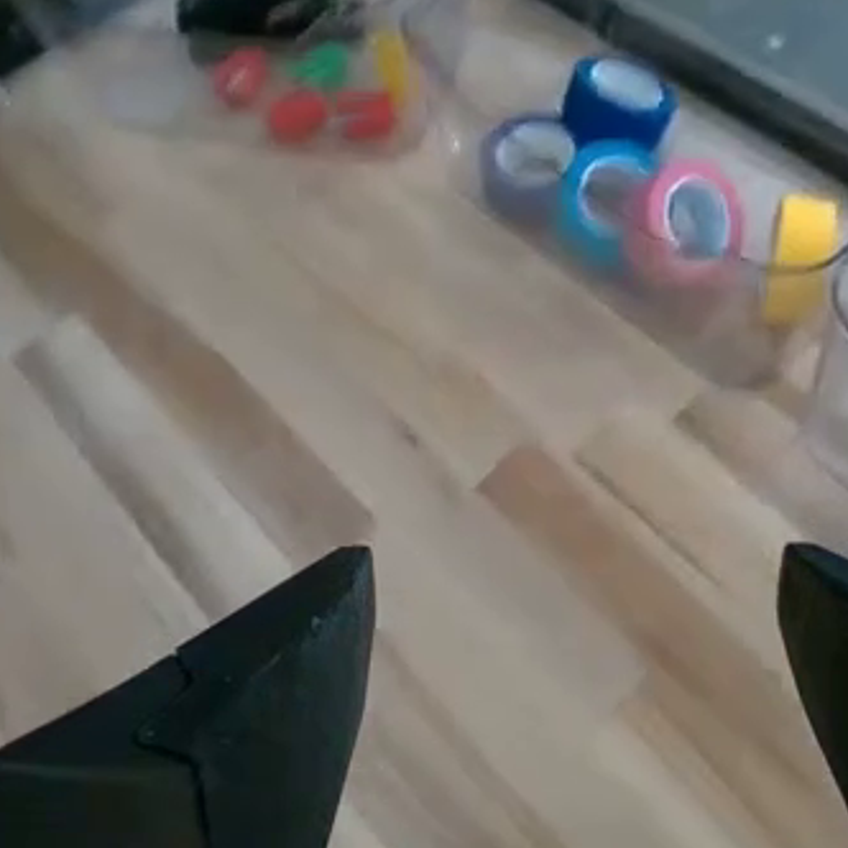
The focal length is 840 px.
lateral and vertical gripper move to the yellow tape roll near (805, 226) ... Right by 4.9 inches / up by 0.5 inches
the blue tape roll near (616, 100) L-R distance from jaws ... Right by 1.9 inches
the blue tape roll near (616, 100) ahead of fingertips along the approach axis ... 15.6 inches
viewer distance to the yellow tape roll near (805, 226) ... 15.0 inches
